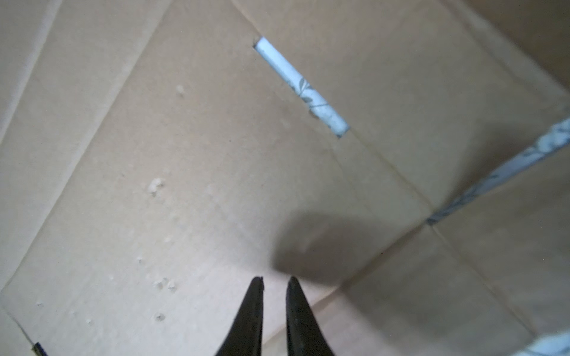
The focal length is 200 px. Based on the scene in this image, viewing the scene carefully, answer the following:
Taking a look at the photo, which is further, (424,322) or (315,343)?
(424,322)

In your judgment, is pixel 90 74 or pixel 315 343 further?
pixel 90 74

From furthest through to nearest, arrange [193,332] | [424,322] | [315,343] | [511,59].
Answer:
[193,332], [424,322], [511,59], [315,343]

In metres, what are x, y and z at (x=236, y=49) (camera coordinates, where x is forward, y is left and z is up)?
(0.096, 0.024, 0.059)

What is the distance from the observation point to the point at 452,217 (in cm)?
9.3

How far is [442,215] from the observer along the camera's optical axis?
0.308 feet

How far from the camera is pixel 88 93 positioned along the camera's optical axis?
112 mm

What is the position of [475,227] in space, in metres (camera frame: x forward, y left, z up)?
(0.092, -0.083, -0.020)

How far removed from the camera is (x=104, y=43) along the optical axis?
10.6 cm

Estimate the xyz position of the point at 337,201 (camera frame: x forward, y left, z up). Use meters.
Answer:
(0.100, -0.025, -0.011)

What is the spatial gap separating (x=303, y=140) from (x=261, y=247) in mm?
58

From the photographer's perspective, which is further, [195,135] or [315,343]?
[195,135]

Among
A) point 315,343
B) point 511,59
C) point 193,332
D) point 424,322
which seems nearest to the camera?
point 315,343

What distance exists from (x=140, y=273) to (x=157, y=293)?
16 mm

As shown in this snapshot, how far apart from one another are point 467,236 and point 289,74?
0.10 m

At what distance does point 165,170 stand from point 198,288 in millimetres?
69

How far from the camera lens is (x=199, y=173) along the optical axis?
0.11 m

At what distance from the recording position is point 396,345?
0.350ft

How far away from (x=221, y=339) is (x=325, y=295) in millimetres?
70

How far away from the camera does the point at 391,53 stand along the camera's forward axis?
0.284 ft

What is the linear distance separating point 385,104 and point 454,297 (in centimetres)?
9.0

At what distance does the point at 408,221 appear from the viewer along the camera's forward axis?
0.10 metres

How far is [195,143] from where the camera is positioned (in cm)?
10.7
